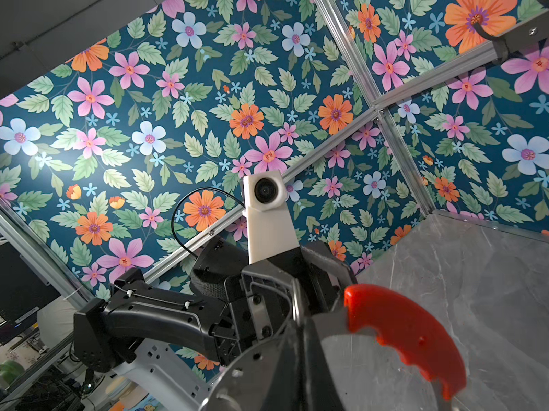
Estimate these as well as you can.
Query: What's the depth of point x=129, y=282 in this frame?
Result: Its depth is about 15.0 inches.
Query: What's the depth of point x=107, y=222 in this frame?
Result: Its depth is about 27.9 inches.
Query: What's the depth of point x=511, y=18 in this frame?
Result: Its depth is about 12.3 inches.
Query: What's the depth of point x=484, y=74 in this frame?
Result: Its depth is about 15.5 inches.
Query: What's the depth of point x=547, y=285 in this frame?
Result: Its depth is about 14.5 inches.
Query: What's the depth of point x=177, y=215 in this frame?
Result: Its depth is about 28.6 inches.
